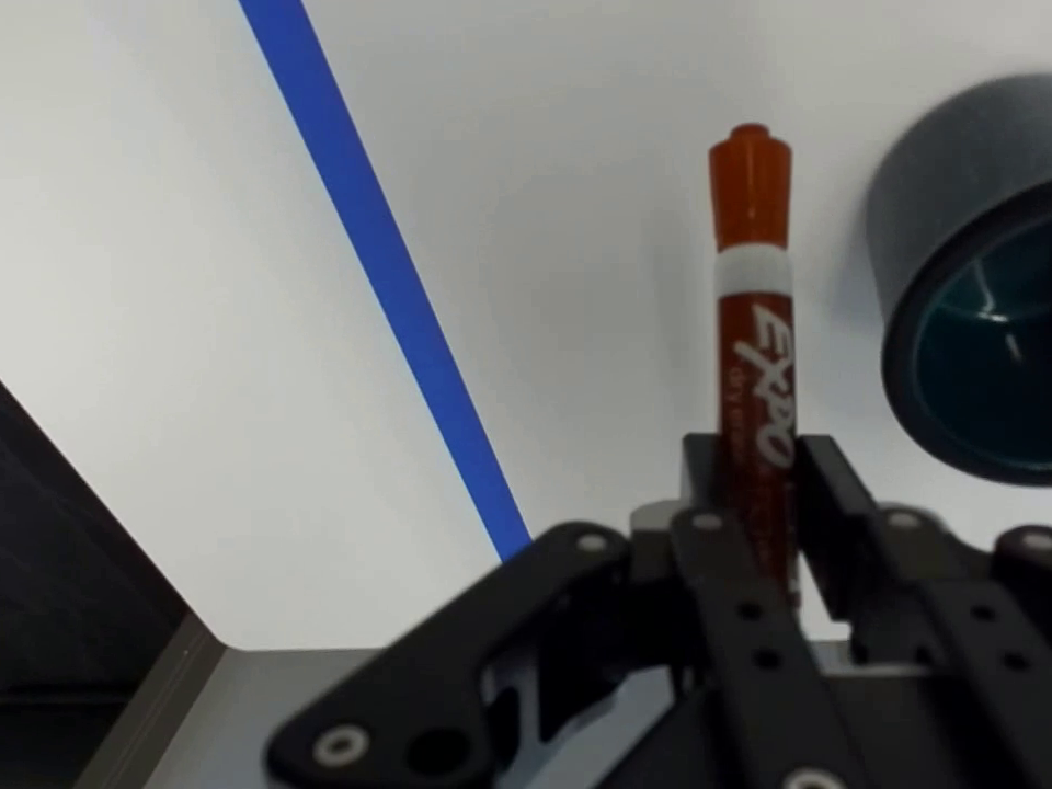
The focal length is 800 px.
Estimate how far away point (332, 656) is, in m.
1.406
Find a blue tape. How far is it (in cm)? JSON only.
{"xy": [385, 259], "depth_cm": 34.1}
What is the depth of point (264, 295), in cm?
36.3
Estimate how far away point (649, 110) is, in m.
0.286
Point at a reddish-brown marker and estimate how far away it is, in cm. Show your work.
Pixel: (750, 160)
Opposite edges: (719, 365), (794, 363)
Apparent size = √((794 − 719)² + (365 − 363)²) = 75 px
True size ≈ 1.5 cm
Depth = focal length × true size ÷ apparent size = 800 × 1.5 ÷ 75 = 16.0 cm
